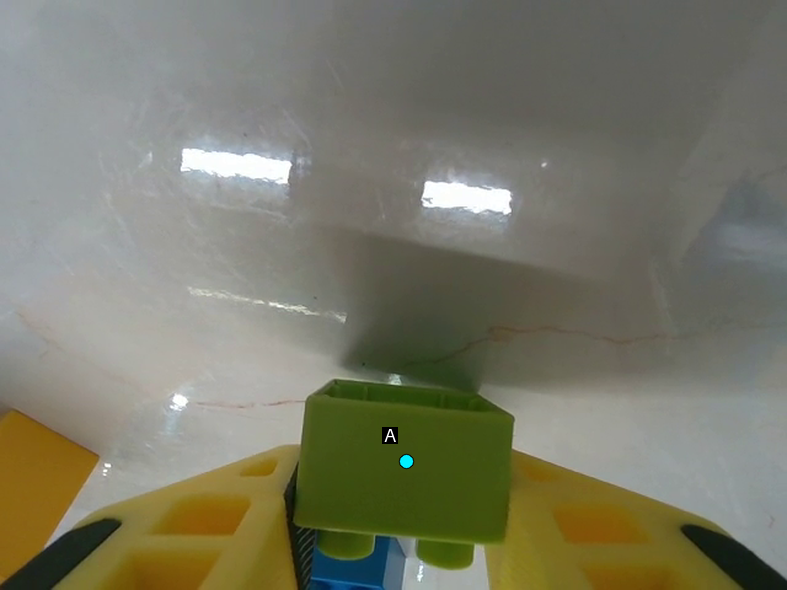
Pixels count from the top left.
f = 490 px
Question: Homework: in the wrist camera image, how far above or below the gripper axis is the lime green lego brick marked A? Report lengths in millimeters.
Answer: That's 17mm up, gripper frame.

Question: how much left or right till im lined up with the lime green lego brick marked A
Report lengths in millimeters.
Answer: About 1mm to the right.

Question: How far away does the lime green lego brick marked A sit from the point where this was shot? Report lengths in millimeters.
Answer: It's roughly 72mm from the lens.

